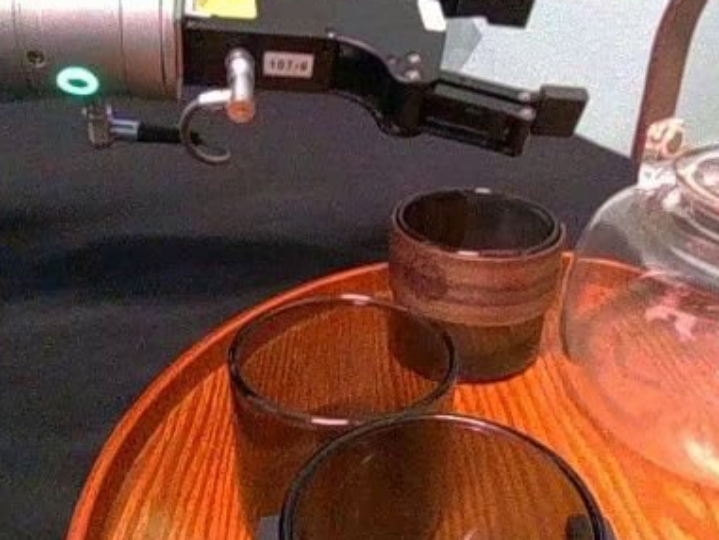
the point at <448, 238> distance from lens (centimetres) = 34.3
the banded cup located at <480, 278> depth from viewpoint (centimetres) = 28.8
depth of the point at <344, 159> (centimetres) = 56.8
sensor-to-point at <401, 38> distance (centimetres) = 29.1
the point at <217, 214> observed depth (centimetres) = 47.4
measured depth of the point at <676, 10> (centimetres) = 27.1
